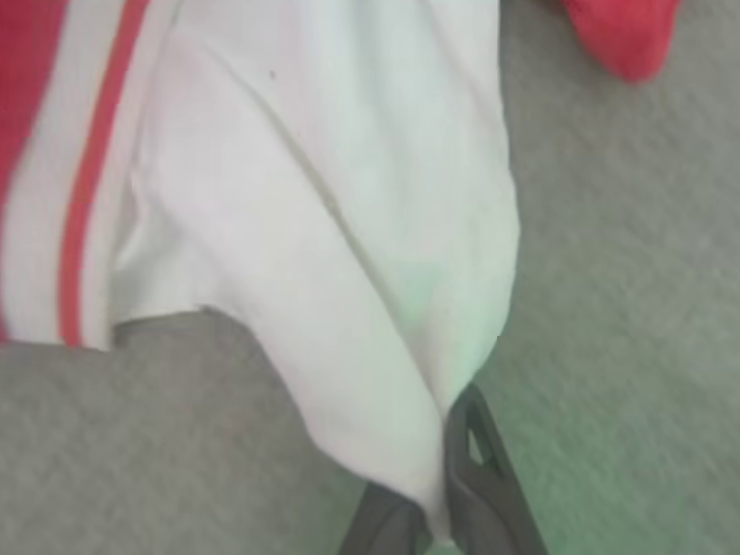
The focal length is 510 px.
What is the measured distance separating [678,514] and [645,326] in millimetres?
47

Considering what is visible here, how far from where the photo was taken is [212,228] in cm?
10.0

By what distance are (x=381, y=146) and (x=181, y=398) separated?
2.80 inches

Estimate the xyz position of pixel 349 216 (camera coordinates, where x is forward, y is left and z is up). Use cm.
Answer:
(9.9, 0.4, 1.2)

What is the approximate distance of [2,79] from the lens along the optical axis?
105 mm

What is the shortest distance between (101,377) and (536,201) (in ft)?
0.358

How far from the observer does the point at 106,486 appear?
11.8cm

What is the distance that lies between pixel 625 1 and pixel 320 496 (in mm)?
132

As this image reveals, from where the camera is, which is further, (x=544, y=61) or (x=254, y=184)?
(x=544, y=61)

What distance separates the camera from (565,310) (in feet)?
0.391

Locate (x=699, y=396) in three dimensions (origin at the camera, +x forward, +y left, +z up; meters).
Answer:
(0.117, -0.082, -0.030)

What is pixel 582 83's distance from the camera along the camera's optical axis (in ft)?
0.428

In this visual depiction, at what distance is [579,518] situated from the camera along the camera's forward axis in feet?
0.366

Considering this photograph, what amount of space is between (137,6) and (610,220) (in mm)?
113

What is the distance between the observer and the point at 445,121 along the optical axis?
0.345 ft

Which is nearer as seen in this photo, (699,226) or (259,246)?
(259,246)

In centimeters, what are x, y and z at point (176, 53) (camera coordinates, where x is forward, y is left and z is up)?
(10.7, 3.8, 4.4)

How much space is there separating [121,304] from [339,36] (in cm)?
6.9

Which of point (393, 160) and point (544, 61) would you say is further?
point (544, 61)

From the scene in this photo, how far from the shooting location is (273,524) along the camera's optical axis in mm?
114

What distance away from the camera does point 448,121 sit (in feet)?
0.344
